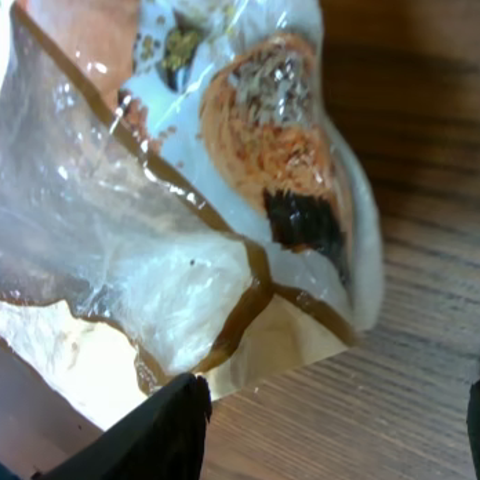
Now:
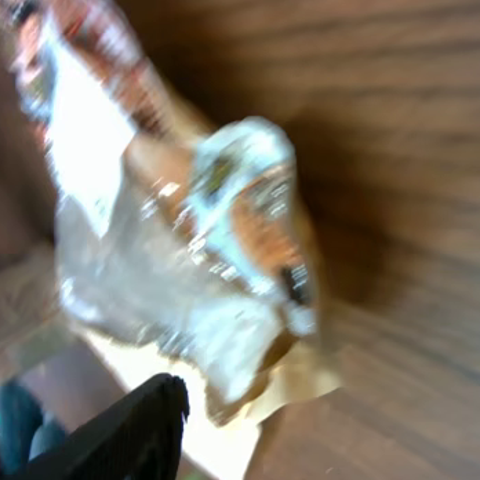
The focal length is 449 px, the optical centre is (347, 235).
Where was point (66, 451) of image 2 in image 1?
on the gripper
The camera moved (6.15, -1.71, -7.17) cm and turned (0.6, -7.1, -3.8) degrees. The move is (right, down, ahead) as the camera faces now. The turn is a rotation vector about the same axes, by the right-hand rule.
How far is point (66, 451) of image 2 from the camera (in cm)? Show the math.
Match in image 1: it moves with the camera, so can't triangulate
Depth by eye: about 6.1 cm
